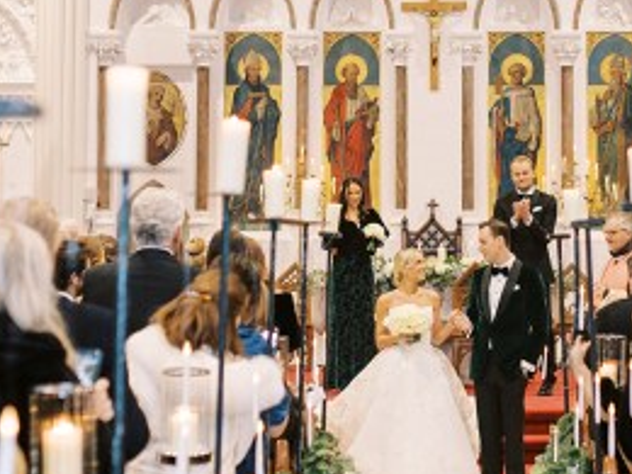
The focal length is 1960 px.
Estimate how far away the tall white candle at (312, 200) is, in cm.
880.9
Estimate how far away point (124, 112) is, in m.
4.008
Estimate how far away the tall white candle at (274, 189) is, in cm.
700.2
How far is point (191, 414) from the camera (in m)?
6.047
